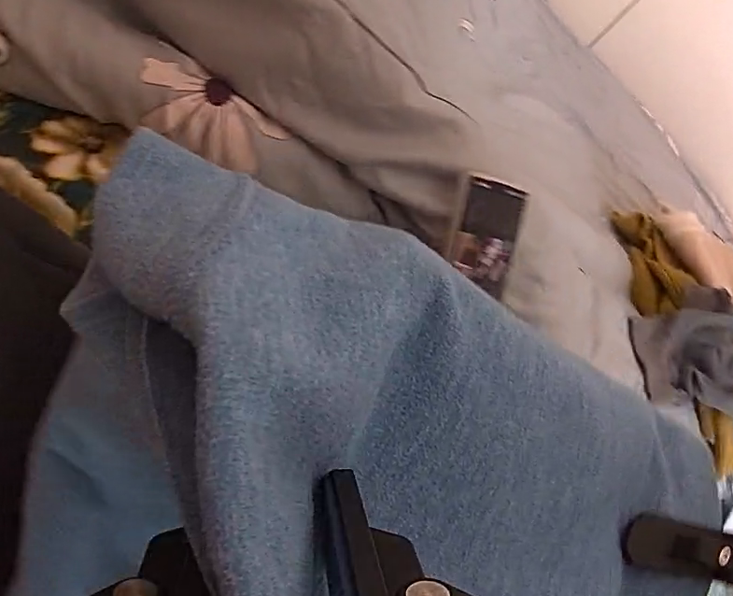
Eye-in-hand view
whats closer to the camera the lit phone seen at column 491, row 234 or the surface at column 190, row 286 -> the surface at column 190, row 286
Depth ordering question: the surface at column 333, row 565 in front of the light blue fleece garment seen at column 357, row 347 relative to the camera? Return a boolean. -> true
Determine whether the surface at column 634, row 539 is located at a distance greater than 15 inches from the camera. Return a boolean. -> false
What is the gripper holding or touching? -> A light blue piece of fabric
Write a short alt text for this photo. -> Gripper at a rumpled cloth-covered surface
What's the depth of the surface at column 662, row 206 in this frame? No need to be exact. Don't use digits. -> forty inches
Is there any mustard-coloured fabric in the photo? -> Yes, on the right side
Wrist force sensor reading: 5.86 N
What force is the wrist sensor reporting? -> The wrist force sensor reports 5.86 N.
